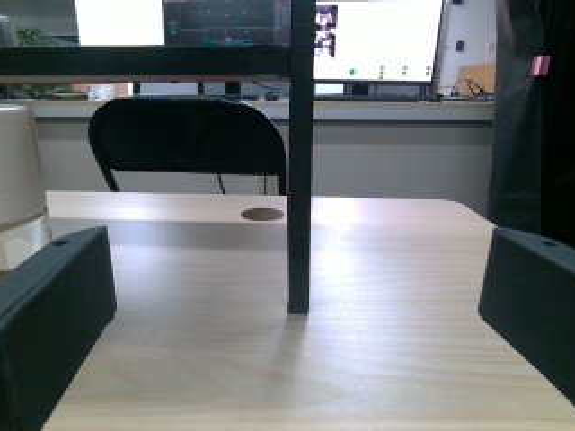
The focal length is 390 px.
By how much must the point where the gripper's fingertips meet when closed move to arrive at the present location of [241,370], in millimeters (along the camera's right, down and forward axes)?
(-20, 57, 46)

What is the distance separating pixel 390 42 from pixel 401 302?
1739 millimetres

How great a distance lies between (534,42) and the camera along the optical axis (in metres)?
1.17

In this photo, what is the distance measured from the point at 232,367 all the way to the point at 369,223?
0.760 ft

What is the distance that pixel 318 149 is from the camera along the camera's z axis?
1.53 metres

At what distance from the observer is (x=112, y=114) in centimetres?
75.1

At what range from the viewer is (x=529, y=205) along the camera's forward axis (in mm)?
1230

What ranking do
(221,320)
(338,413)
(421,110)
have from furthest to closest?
(421,110) > (221,320) > (338,413)

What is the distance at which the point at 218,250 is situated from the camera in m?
0.29

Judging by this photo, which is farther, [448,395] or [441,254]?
[441,254]

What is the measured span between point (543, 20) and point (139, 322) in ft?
4.53

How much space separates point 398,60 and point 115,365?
1.82 m

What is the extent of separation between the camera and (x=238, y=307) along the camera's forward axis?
208mm

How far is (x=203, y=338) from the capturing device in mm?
179

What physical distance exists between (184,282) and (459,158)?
1.50m

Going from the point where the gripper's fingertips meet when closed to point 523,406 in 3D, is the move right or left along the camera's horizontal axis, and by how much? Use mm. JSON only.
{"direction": "right", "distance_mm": 85}

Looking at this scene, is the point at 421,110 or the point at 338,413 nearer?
the point at 338,413

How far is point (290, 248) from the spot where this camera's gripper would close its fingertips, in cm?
6.9

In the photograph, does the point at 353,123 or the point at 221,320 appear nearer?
the point at 221,320

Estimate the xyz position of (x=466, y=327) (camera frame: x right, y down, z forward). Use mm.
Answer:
(87, 55, 198)

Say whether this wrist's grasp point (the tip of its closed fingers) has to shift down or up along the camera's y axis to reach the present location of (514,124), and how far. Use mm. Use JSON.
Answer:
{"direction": "up", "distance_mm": 280}

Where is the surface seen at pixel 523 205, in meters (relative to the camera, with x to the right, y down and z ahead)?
(0.715, -0.030, 1.236)

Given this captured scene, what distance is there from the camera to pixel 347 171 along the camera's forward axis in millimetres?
1551

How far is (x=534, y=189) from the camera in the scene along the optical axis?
1.22m

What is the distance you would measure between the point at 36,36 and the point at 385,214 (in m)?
4.65

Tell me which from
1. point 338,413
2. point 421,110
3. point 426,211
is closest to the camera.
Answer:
point 338,413

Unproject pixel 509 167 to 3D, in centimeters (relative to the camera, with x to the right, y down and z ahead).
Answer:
(67.3, -14.5, 123.7)
